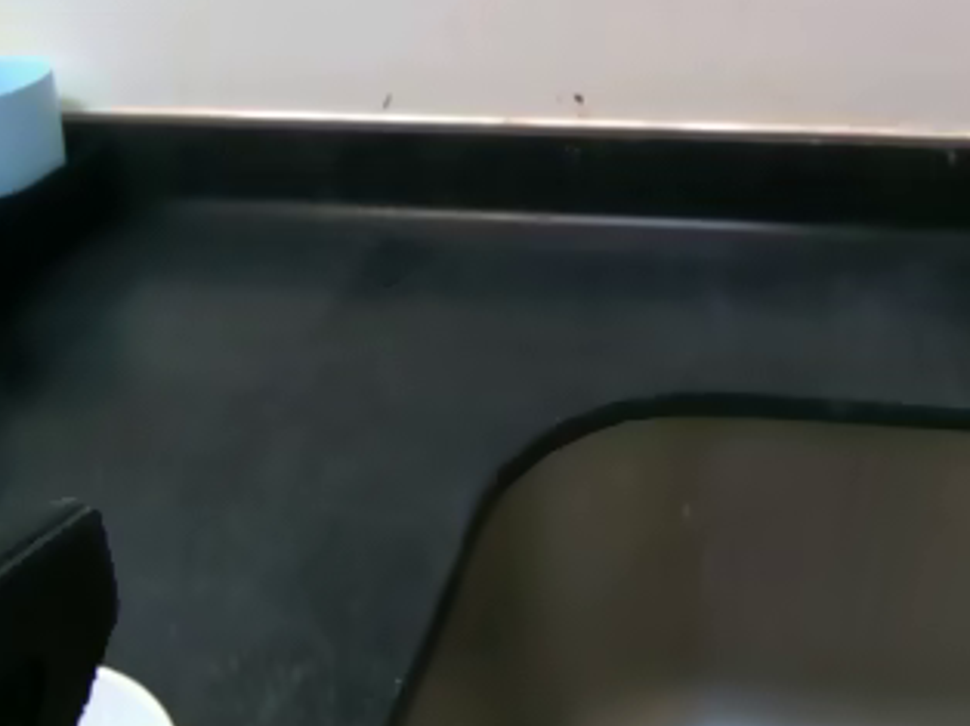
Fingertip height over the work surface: 17.0 centimetres
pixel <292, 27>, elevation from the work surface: 9.3 centimetres
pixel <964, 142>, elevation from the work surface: 4.6 centimetres
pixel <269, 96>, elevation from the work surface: 5.6 centimetres
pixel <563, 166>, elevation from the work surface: 2.9 centimetres
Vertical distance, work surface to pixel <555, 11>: 10.3 centimetres
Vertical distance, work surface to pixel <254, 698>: 0.0 centimetres
